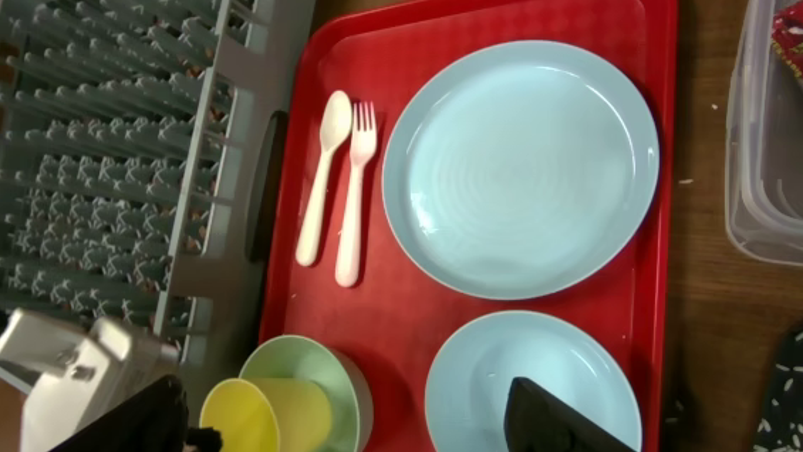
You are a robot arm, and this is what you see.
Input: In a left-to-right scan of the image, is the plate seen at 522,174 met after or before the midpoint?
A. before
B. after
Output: B
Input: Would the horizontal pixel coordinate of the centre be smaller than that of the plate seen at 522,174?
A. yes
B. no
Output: A
